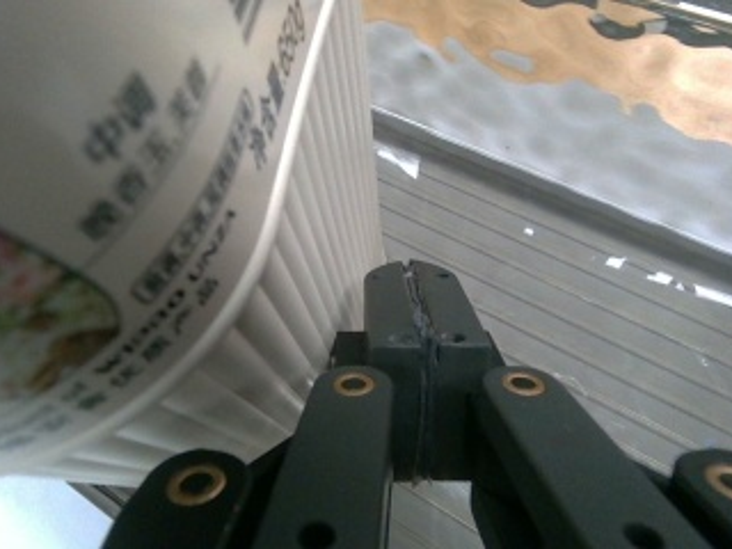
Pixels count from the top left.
- Tell me the distance between the camera and the point at 611,309. No need to be exact.
- 16 cm
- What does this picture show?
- It shows a closed black gripper beside a white ribbed container with Chinese print, over a grey ridged surface.
- what depth is the surface at 536,364 at
No need to be exact.
- 16 cm
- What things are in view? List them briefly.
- Black gripper, white ribbed container with printed label, grey ridged surface, shiny reflective surface
- The surface at 522,319 — depth? No need to be exact.
- 16 cm
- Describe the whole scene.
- A black gripper with brass-coloured rings at its joints points into the scene with its jaws closed. To its left is a large white container with ribbed sides and printed Chinese text, including a net weight marking. Behind the gripper is a grey ridged surface, with a shiny, rippled silver and tan surface beyond it.
- Is the surface at 465,179 or is the surface at 707,72 the farther one from the camera?
- the surface at 465,179
